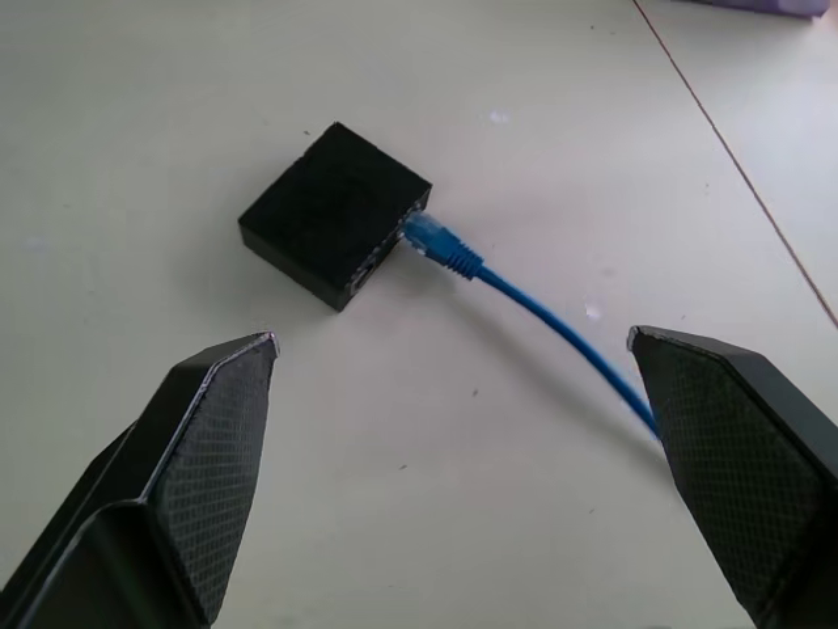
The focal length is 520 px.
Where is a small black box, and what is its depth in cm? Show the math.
Position in the image: (327, 223)
Edges: (285, 271), (380, 152)
Size in pixels = sqrt((380 - 285)**2 + (271 - 152)**2) = 152 px
Physical size ~ 5.5 cm
Distance from the camera = focal length * physical size / size in pixels = 520 * 5.5 / 152 = 18.8 cm
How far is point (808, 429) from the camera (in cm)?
6.2
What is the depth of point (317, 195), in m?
0.179
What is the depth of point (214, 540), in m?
0.069
